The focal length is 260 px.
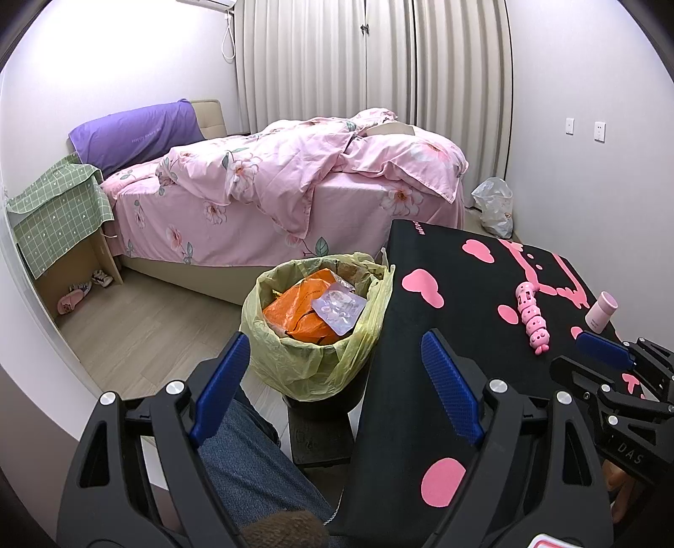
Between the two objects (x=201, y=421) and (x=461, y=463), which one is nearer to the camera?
(x=201, y=421)

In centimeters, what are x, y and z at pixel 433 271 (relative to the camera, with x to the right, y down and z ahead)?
(16.8, 0.3, 41.3)

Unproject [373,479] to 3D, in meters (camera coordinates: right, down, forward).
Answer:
(0.033, 0.175, 0.162)

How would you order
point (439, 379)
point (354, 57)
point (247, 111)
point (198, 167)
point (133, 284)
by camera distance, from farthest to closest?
point (247, 111)
point (354, 57)
point (133, 284)
point (198, 167)
point (439, 379)

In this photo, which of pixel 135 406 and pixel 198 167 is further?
pixel 198 167

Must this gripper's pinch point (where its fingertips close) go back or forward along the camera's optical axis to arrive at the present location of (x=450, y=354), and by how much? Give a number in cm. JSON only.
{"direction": "back", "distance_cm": 4.2}

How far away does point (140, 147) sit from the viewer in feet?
4.17

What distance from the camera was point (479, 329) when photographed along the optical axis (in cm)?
30.6

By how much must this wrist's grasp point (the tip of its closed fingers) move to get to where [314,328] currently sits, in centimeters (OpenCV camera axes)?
(-2.8, 5.0, 23.5)

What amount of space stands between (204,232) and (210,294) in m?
0.34

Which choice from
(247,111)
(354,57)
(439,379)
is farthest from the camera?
(247,111)

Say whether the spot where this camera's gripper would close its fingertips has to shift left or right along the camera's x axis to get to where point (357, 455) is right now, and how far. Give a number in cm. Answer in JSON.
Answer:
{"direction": "right", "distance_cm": 2.1}

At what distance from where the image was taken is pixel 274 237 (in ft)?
2.56

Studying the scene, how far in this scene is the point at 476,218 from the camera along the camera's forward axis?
1923mm

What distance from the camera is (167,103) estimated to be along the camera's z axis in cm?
145.5

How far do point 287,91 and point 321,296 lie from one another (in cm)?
248.7

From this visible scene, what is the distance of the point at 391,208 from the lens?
24.63 inches

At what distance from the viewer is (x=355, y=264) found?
464 millimetres

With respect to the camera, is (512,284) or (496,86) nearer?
(512,284)

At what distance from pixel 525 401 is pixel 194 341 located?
110.8 centimetres

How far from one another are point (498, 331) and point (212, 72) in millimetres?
2940

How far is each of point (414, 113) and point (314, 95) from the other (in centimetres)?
95.4

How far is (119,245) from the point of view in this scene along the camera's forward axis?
3.756 feet

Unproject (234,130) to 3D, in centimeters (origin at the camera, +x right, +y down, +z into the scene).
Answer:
(-107.3, -150.4, 236.0)

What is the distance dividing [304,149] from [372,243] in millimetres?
318

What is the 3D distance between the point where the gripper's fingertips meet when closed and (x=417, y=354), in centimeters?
18.0

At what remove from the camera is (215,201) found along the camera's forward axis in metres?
0.72
